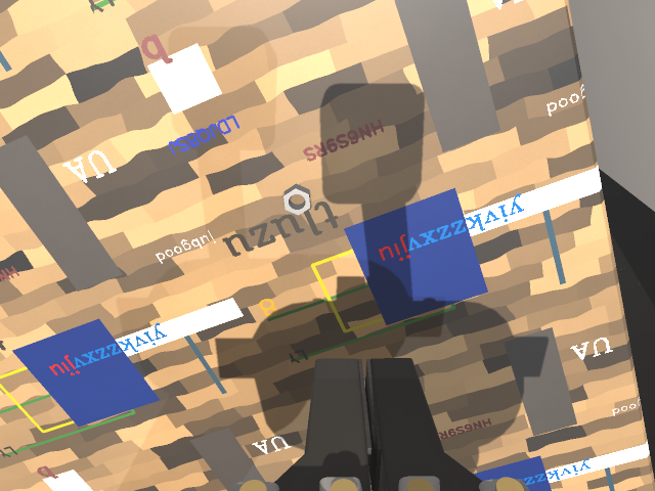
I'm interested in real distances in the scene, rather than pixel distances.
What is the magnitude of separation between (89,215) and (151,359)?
74 mm

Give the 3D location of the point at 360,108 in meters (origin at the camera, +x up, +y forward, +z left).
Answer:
(0.049, 0.193, -0.012)

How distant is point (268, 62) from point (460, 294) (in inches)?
4.80

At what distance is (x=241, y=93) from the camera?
0.190 metres

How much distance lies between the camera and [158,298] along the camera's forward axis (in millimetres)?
231

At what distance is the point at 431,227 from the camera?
21.6 cm

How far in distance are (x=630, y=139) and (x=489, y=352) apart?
1.800 feet

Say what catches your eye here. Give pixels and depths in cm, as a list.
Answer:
- nut (295, 207): 20.8 cm

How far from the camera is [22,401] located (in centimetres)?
25.8

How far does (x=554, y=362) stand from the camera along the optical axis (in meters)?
0.250

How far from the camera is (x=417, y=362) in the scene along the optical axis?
0.249 m

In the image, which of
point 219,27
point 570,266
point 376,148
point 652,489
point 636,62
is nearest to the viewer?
point 219,27

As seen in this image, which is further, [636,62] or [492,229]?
[636,62]

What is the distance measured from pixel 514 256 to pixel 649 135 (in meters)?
0.507

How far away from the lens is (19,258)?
0.725ft

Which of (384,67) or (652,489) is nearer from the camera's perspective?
(384,67)

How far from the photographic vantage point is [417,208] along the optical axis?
0.212 m

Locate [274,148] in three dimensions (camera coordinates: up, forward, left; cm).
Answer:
(3.6, 20.0, 1.9)
